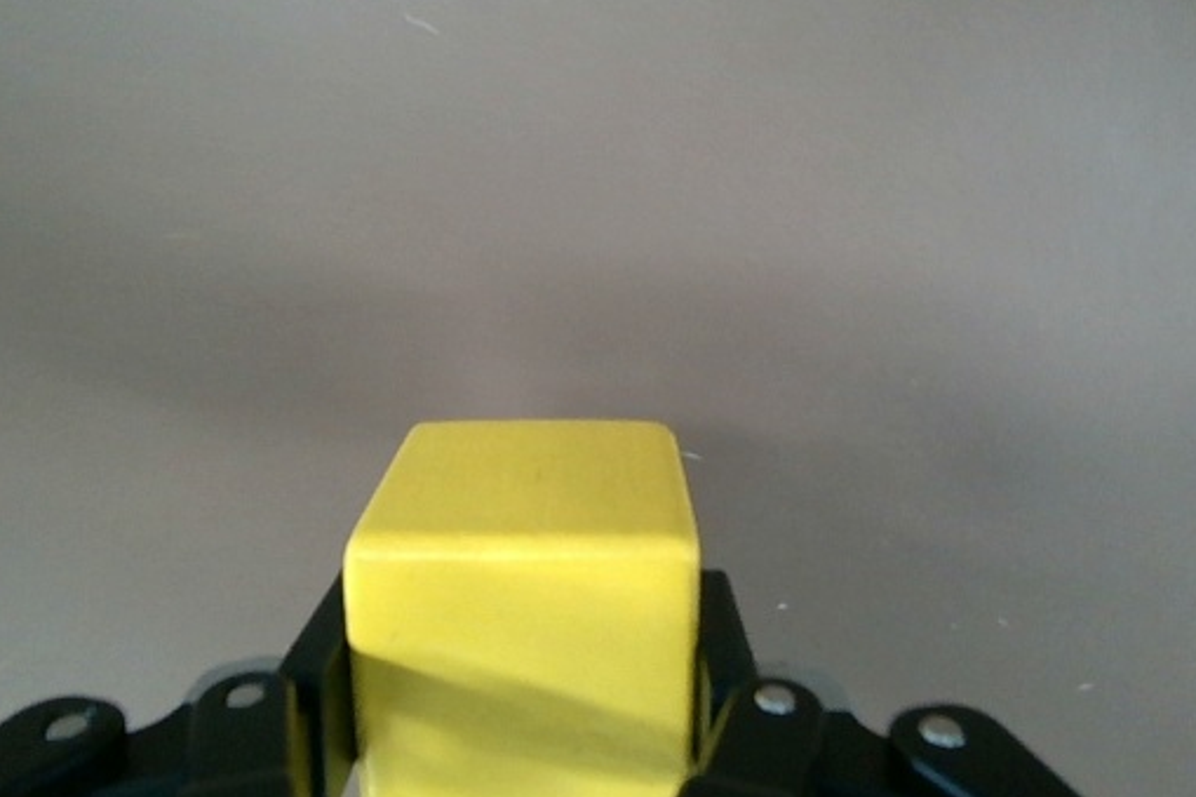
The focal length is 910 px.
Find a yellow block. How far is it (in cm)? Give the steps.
Pixel: (525, 553)
Edge pixels: (348, 631), (696, 631)
Size in the image = 696 - 348 = 348 px
Actual size: about 4.9 cm
Distance = focal length * actual size / size in the image = 910 * 4.9 / 348 = 12.8 cm
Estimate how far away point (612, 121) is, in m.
0.262
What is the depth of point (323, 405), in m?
0.284
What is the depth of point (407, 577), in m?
0.126
